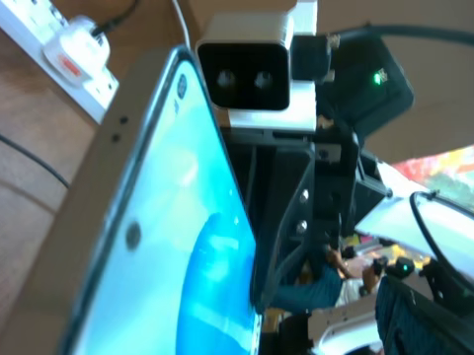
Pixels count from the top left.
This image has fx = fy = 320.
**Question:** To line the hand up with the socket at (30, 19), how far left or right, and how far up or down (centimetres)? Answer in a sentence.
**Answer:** Correction is 21.7 cm to the left and 7.6 cm up.

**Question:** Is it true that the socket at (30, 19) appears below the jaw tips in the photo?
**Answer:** No.

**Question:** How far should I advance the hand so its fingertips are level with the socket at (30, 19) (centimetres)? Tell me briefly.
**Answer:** 26.2 cm or so.

